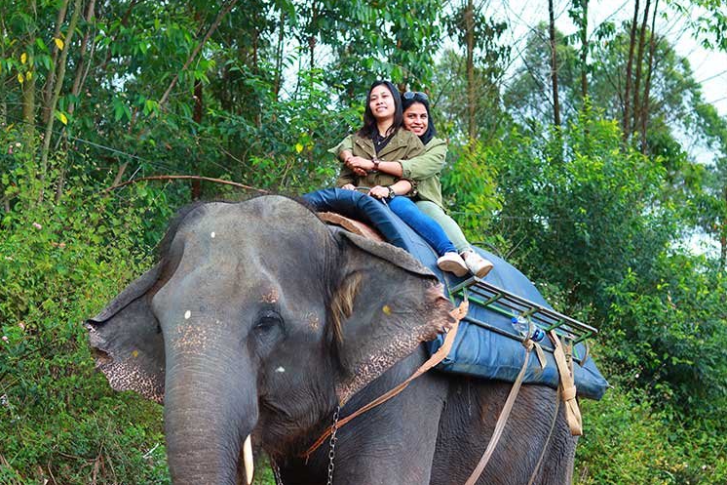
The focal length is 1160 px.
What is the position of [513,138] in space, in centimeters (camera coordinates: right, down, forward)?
(200, -139, 1557)

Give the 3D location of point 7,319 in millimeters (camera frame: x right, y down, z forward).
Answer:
(-2351, 508, 7686)

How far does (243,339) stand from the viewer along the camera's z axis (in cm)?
406

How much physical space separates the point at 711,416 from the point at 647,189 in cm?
280

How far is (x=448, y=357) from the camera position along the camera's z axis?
16.3 ft

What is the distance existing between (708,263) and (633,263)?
4.30 ft

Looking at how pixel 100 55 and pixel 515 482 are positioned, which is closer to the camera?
pixel 515 482

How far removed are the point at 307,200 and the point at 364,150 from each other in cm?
98

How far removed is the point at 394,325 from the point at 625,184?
9.31 meters

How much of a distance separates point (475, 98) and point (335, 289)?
1426 centimetres

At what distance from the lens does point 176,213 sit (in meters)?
4.73

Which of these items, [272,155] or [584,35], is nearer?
[272,155]

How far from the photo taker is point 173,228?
15.3 feet

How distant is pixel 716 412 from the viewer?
12.7 metres

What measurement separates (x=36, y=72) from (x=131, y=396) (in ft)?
10.2

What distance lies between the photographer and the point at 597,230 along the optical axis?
43.6 ft

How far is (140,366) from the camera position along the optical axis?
15.2 ft

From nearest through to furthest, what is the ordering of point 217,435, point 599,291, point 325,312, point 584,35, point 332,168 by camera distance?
point 217,435 → point 325,312 → point 332,168 → point 599,291 → point 584,35

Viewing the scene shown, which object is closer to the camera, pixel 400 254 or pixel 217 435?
pixel 217 435

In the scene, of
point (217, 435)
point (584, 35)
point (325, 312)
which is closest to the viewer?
point (217, 435)

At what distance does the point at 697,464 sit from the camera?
447 inches

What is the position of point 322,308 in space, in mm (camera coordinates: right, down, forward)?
(-161, 257, 4520)

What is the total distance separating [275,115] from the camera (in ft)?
35.0
